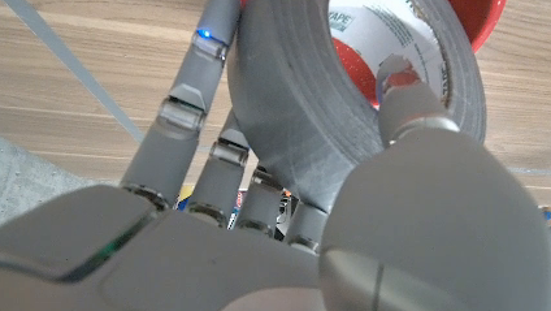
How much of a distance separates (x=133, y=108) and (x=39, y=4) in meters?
0.153

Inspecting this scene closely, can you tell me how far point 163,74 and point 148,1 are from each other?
3.66 inches

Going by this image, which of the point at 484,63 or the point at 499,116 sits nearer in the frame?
the point at 484,63

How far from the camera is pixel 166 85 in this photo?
341 mm

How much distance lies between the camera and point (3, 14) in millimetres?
265

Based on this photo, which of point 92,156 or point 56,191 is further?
point 56,191

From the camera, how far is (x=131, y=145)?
51.2 cm

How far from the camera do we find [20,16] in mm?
265

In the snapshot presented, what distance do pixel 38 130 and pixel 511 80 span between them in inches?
25.11

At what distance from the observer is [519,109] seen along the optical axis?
1.081 feet

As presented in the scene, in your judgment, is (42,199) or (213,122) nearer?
(213,122)

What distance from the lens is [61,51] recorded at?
0.987 ft

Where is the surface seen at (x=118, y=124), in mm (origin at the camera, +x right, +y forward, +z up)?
(-220, 440, 40)

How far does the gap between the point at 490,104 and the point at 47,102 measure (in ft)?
1.800

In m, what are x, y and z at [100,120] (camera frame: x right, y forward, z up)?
(-0.240, 0.432, 0.044)

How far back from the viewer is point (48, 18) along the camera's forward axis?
26.4 cm

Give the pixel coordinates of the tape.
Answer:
(337, 40)

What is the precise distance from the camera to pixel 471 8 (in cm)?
15.4
